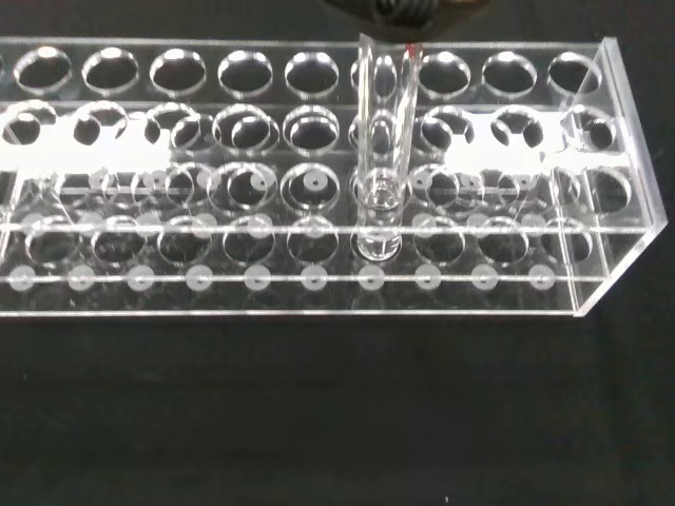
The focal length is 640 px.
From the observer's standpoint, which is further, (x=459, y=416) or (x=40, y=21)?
(x=40, y=21)

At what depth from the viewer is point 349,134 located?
0.755 ft

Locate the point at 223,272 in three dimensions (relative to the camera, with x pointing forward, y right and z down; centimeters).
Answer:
(23.6, -4.3, 0.7)

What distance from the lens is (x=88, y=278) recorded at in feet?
0.781

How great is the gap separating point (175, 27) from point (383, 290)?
7.28 inches

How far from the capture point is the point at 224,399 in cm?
24.8

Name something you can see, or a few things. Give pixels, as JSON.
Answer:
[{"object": "clear test tube", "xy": [381, 147]}]

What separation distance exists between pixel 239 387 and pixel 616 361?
0.490 ft

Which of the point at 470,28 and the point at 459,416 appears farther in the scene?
the point at 470,28

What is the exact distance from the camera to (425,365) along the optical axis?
0.256m

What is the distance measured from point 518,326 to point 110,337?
16.5 centimetres

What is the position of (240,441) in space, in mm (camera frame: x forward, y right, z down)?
(240, -37, 70)

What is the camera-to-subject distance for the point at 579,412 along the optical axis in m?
0.248

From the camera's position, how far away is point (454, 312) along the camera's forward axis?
0.873 feet

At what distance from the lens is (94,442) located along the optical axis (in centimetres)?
23.9

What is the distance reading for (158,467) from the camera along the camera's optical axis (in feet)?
0.772

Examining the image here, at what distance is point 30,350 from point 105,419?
43 mm

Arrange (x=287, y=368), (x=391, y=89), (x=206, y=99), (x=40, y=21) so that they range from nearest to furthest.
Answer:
1. (x=391, y=89)
2. (x=206, y=99)
3. (x=287, y=368)
4. (x=40, y=21)
